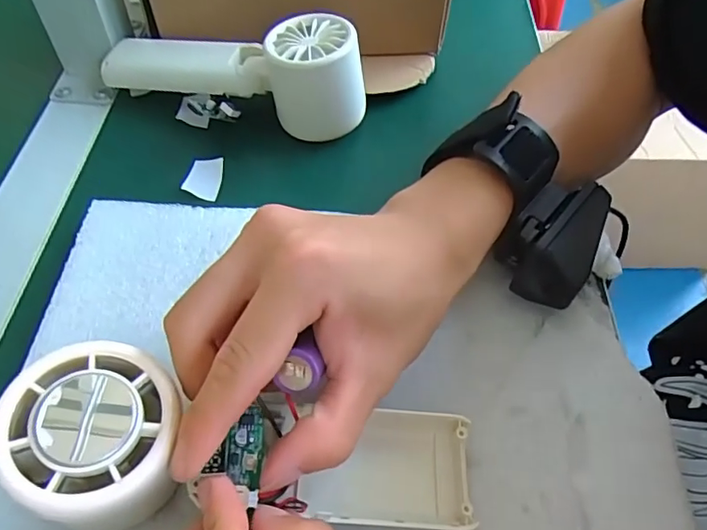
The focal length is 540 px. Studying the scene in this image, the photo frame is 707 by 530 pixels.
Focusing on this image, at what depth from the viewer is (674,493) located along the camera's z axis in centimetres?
21.4

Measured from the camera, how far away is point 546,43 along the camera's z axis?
4.214 feet

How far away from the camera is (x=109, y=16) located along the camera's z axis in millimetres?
350

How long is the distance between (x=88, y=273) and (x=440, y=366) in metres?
0.177

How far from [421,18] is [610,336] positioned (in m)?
0.248

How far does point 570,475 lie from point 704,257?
1.277 metres

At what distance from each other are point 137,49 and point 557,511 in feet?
1.168

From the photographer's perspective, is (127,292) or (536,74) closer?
(127,292)

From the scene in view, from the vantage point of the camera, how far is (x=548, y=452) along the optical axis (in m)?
0.223

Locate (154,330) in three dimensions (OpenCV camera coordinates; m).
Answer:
(-0.093, 0.031, 0.252)

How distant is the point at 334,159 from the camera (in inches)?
13.52

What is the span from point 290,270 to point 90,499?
9.1 cm

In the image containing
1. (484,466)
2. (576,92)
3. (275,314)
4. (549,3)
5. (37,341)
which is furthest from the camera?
(549,3)

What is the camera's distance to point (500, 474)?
21.8 centimetres

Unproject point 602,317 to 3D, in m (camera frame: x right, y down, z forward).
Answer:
(0.122, 0.026, 0.263)

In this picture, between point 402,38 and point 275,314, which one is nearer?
point 275,314

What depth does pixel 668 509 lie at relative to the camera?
209 mm

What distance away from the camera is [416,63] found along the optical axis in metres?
0.386

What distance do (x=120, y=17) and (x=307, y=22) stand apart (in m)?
0.134

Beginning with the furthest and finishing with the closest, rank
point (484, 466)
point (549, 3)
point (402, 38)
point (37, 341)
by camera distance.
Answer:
point (549, 3) → point (402, 38) → point (37, 341) → point (484, 466)

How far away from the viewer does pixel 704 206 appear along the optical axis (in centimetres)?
120.6

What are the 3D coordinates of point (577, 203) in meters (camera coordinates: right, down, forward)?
(0.110, -0.030, 0.263)

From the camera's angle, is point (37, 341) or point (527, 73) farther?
point (527, 73)
